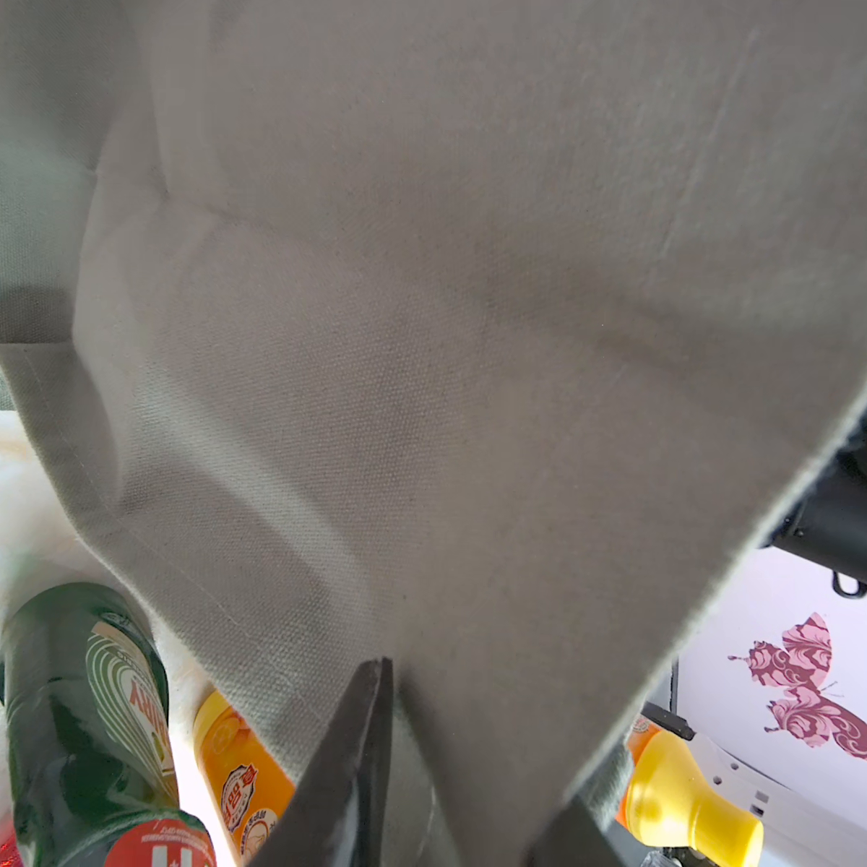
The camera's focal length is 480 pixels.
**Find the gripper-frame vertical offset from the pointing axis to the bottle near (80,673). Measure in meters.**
0.073 m down

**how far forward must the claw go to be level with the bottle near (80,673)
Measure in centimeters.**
around 5.8 cm

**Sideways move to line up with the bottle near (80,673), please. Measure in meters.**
0.130 m left

